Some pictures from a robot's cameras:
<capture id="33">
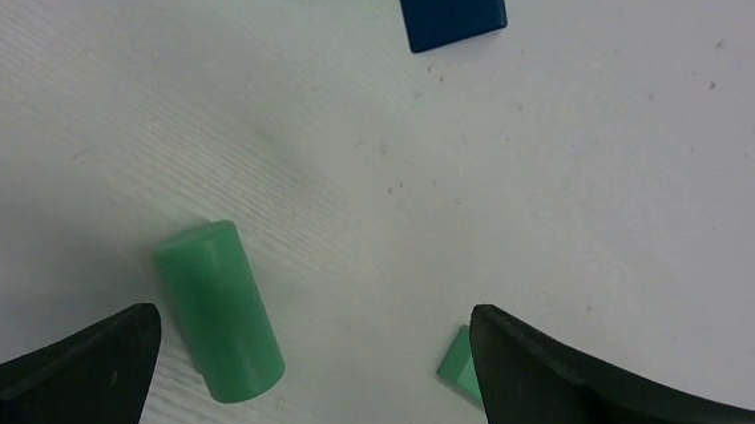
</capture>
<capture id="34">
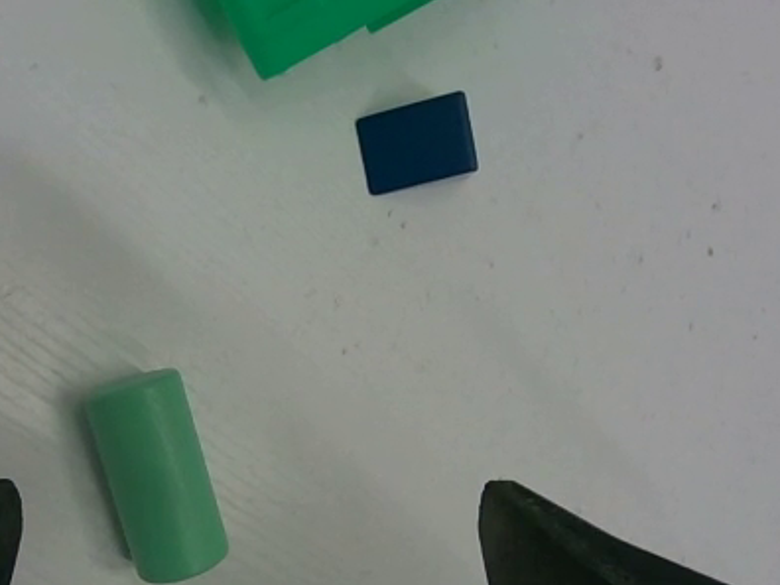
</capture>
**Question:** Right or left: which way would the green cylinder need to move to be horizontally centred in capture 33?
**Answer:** right

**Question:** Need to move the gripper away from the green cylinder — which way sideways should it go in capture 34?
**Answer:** right

